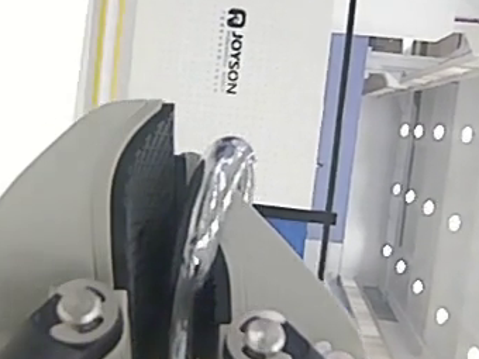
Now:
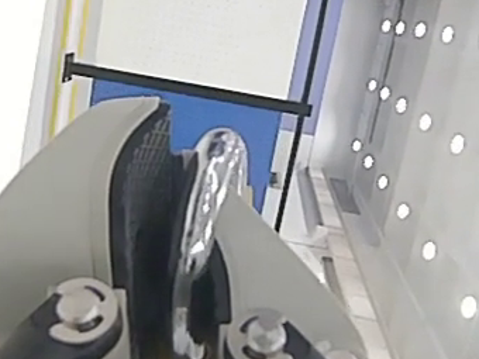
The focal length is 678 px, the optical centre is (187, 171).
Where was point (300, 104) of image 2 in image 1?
[325, 213]
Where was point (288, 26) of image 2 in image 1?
[306, 137]
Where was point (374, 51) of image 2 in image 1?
[394, 156]
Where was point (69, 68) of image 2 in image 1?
hidden
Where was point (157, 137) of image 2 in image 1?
on the gripper
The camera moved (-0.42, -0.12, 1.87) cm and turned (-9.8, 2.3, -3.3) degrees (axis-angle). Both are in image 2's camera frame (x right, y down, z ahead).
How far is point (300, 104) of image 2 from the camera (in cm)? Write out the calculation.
In image 1: (325, 213)
Lens distortion: small
Corrected for the turn = (325, 213) rotated by (9.8, -2.3, 3.3) degrees = (298, 104)
Disparity in x = 298 - 300 = -2 px, too small to triangulate
Estimated depth ~ 311.7 cm
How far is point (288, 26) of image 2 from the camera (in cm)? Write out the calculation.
In image 1: (306, 137)
Lens distortion: small
Corrected for the turn = (306, 137) rotated by (9.8, -2.3, 3.3) degrees = (286, 26)
Disparity in x = 286 - 288 = -2 px, too small to triangulate
Estimated depth ~ 301.0 cm
